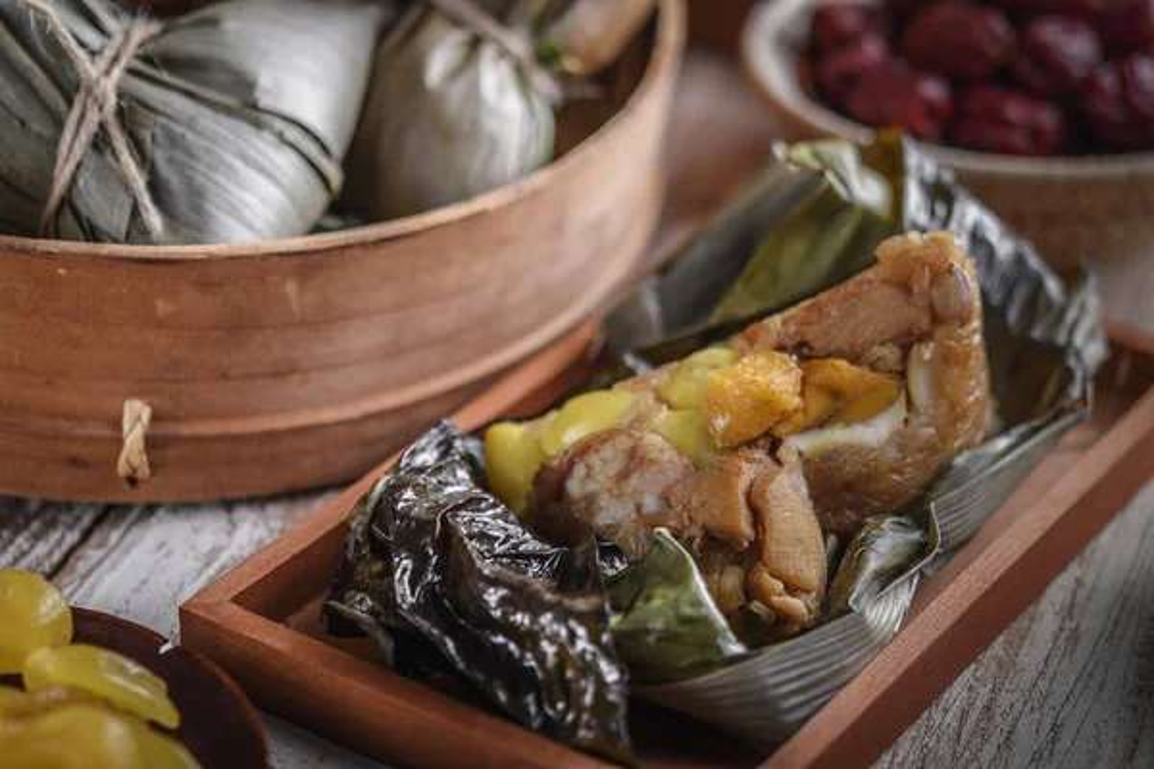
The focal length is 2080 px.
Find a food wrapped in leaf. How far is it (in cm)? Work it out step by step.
Location: (789, 433)
Endpoints: (460, 669), (1026, 248)
Size in pixels = √((1026 − 460)² + (669 − 248)²) = 705 px
Actual size ≈ 13.5 cm
Distance = focal length × actual size / size in pixels = 2080 × 13.5 / 705 = 39.8 cm
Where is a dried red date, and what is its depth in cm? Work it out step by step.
Location: (1006, 124)
Endpoints: (956, 116), (1064, 131)
Size in pixels = √((1064 − 956)² + (131 − 116)²) = 109 px
Actual size ≈ 2.8 cm
Distance = focal length × actual size / size in pixels = 2080 × 2.8 / 109 = 53.4 cm
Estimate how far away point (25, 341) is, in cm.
40.4
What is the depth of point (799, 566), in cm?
36.9
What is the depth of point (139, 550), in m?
0.43
